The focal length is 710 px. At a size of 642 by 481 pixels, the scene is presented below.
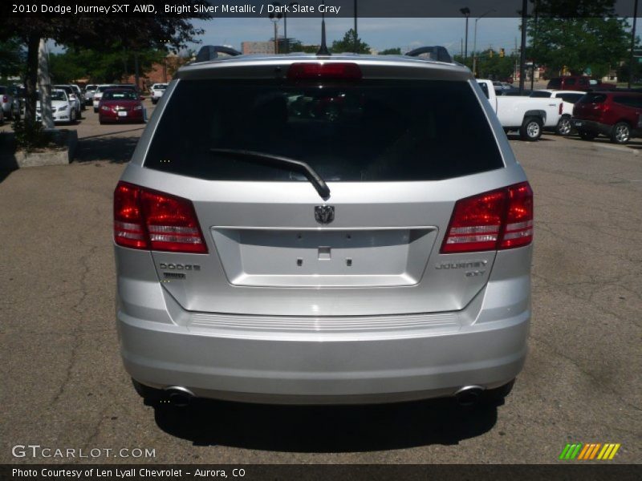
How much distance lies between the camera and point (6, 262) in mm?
7363

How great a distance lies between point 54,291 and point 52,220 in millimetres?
3542

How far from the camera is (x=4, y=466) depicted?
3439mm

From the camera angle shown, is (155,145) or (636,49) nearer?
(155,145)

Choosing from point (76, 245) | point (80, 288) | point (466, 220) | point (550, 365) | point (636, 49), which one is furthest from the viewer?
point (636, 49)

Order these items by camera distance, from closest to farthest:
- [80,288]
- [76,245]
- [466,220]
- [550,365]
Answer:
[466,220]
[550,365]
[80,288]
[76,245]

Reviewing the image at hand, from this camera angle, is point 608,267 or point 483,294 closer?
point 483,294

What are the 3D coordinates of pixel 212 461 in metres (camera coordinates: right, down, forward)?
(-0.54, 1.10, 3.51)

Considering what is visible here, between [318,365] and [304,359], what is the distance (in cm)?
7

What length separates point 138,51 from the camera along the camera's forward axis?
54.7ft

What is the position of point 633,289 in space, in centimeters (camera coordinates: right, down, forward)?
(282, 44, 637)

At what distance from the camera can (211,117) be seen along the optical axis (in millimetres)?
3188

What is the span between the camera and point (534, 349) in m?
4.96

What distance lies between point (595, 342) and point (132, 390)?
3219 millimetres

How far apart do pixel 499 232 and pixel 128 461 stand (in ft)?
6.95

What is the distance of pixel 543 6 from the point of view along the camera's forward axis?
3912 centimetres

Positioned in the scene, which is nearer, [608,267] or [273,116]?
[273,116]

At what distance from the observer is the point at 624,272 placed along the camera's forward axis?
6.91 meters

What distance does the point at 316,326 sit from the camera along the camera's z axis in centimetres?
303

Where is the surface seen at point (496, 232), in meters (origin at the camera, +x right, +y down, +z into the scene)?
(0.78, -0.04, 3.15)

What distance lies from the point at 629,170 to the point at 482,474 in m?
13.8

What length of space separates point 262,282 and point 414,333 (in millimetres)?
692

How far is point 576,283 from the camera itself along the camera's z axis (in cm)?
658
